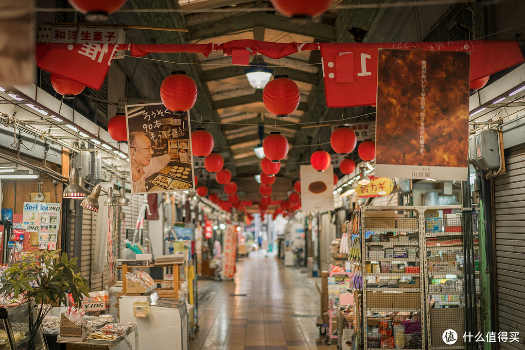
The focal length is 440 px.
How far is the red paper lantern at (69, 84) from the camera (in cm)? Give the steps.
Opposite edges: (50, 75), (84, 88)
Physical size ≈ 40.2 cm
Apparent size = √((84 − 50)² + (88 − 75)²) = 36 px
Depth = focal length × physical size ÷ apparent size = 440 × 40.2 ÷ 36 = 491.3 cm
